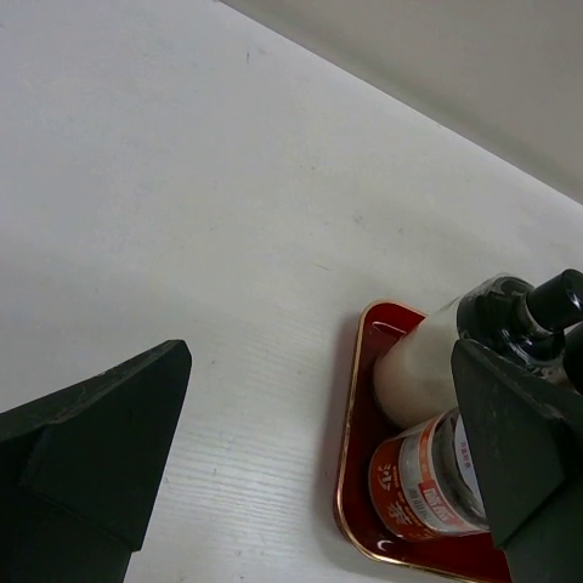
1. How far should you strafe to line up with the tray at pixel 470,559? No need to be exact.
Should be 89 mm to the right.
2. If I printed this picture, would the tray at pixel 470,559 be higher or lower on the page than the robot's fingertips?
In the picture, the tray at pixel 470,559 appears lower than the robot's fingertips.
